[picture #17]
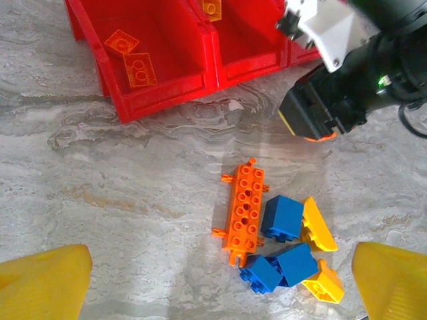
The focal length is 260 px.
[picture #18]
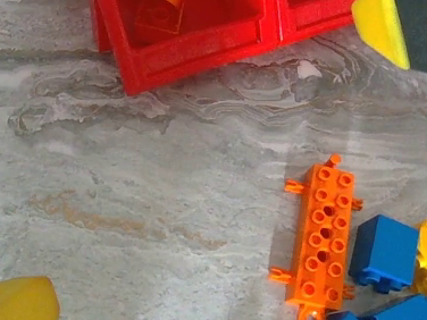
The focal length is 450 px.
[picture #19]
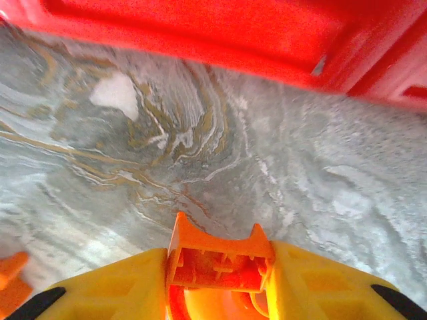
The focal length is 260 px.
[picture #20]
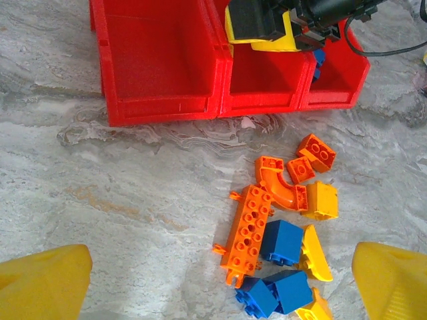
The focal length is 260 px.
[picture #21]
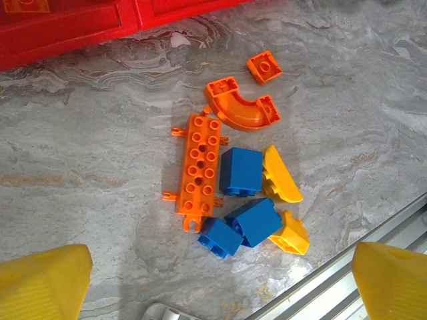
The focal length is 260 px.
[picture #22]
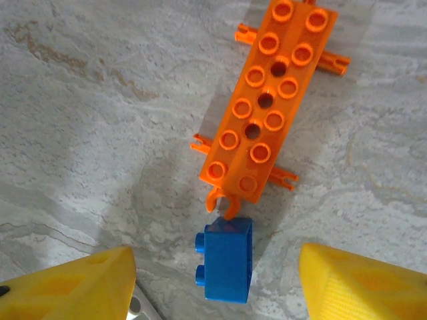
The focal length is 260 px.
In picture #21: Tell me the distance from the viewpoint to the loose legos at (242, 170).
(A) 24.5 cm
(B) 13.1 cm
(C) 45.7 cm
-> (A) 24.5 cm
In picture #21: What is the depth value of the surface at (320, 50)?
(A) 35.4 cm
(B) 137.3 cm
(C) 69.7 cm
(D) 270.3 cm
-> (A) 35.4 cm
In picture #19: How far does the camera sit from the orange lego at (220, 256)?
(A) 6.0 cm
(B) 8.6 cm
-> (B) 8.6 cm
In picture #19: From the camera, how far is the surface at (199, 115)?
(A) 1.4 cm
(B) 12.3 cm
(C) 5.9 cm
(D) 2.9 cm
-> (B) 12.3 cm
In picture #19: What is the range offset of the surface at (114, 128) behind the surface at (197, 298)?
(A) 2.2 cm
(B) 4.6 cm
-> (A) 2.2 cm
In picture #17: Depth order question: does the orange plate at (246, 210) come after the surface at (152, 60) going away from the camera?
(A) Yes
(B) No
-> (B) No
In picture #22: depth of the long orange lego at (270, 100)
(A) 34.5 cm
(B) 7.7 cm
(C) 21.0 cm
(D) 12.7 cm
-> (D) 12.7 cm
